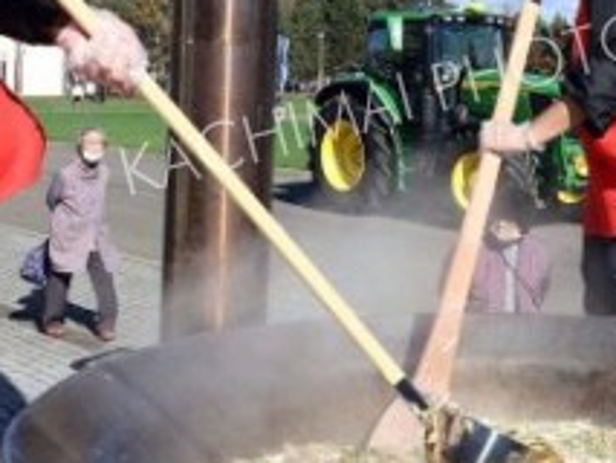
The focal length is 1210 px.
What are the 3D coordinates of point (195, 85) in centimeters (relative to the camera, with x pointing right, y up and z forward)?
(-30, 39, 330)

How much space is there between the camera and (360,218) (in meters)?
15.2

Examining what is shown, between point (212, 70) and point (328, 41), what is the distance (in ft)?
162

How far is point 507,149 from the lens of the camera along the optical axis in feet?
10.5

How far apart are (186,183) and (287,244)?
3.29 feet

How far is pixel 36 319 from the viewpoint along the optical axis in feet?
29.1

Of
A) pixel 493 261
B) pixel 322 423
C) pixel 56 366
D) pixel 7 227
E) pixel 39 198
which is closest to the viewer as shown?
pixel 322 423

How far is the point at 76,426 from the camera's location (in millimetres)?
2438

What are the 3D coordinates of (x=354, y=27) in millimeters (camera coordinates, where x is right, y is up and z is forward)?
(1925, 8735, 51895)

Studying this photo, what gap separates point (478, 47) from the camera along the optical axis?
14.9m

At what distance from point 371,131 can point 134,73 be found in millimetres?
13015

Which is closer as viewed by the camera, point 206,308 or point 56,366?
point 206,308

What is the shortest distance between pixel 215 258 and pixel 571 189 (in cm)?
1075

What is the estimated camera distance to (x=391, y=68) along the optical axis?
616 inches

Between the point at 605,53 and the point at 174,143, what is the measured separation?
4.04 feet

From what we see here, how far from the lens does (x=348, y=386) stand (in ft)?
10.3

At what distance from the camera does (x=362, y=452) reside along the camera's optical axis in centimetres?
292

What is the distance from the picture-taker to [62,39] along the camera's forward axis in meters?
2.50

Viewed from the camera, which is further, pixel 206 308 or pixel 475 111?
pixel 475 111

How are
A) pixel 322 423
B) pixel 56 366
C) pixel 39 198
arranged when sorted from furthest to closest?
1. pixel 39 198
2. pixel 56 366
3. pixel 322 423

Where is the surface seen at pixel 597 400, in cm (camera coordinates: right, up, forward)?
(78, -46, 324)

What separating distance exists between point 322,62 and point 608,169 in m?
45.6

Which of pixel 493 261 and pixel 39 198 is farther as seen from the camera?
pixel 39 198
